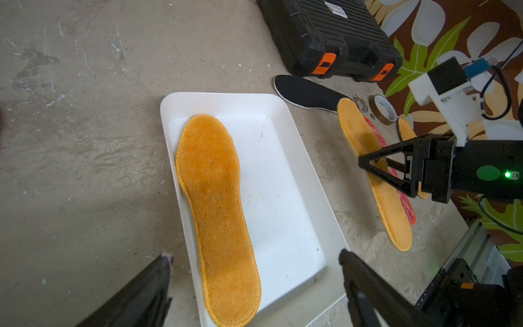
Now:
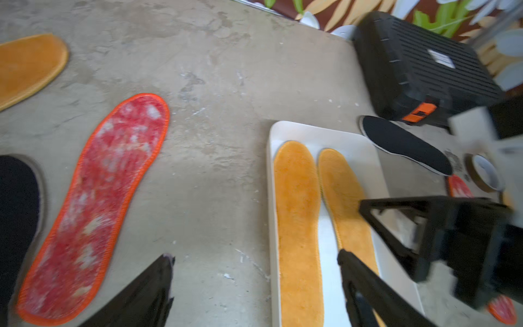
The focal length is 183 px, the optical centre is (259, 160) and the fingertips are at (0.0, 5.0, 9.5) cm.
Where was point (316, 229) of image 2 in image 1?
[239, 202]
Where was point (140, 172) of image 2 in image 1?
out of view
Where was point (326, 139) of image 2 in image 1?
[238, 105]
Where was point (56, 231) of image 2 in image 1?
out of view
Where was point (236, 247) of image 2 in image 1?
[144, 254]
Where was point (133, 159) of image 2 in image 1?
out of view
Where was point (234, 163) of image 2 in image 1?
[125, 157]
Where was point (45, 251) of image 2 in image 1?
out of view
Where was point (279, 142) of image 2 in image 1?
[184, 120]
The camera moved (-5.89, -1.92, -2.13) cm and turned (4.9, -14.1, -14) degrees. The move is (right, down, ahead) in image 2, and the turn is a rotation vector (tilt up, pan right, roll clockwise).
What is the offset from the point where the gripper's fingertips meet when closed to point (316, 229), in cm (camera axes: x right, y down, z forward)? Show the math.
Match in image 1: (239, 202)
Lens distortion: small
Corrected for the turn = (239, 202) rotated by (-4.9, 14.1, 14) degrees = (272, 218)
Shift in x = 272 − 316 = -44 px
Pixels from centre = 272 − 259 = 13 px
Depth = (focal length × move right − pixels from centre × move ahead) ÷ shift = (183 × (-5.89) − 13 × (-2.13)) ÷ (-44) = (-1077.87 − (-27.69)) ÷ (-44) = -1050.18 ÷ (-44) = 23.9 cm
Right of the camera ≈ 7.4 cm
Down from the camera ≈ 8.4 cm
From the fingertips = (right, down, depth) − fingertips = (7.4, 8.4, 23.9) − (0.0, 5.0, 9.5) = (7.4, 3.4, 14.4) cm
Would closing now pinch that exact spot? no
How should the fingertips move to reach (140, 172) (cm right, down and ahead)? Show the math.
Match in image 1: out of view, so can't triangulate
Depth ≈ 21.5 cm
Right of the camera = (x − centre x) × depth ÷ focal length = (140 − 259) × 21.5 ÷ 183 = -14.0 cm
Down from the camera = (y − centre y) × depth ÷ focal length = (172 − 160) × 21.5 ÷ 183 = 1.4 cm
From the fingertips = (right, down, depth) − fingertips = (-14.0, 1.4, 21.5) − (0.0, 5.0, 9.5) = (-14.0, -3.6, 12.0) cm
Would closing now pinch that exact spot? no
